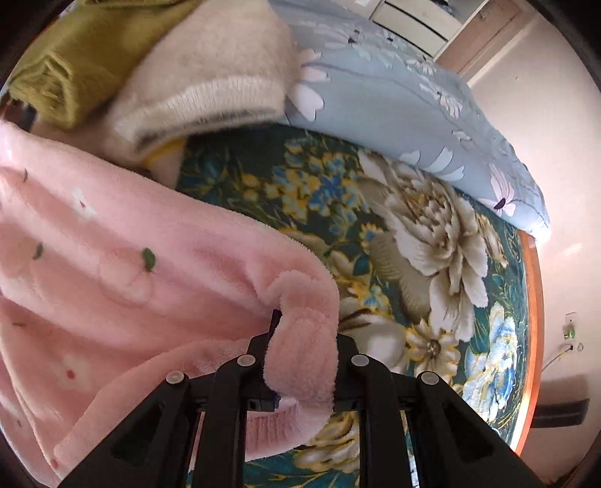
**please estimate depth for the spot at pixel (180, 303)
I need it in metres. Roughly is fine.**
0.15 m.

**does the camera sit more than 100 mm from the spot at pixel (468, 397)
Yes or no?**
Yes.

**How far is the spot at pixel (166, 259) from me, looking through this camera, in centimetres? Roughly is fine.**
15 cm.

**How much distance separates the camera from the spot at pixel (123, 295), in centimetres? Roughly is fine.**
14 cm.

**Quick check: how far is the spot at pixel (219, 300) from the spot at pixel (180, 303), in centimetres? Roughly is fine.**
3 cm.

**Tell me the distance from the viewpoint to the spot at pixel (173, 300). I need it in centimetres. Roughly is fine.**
15 cm.

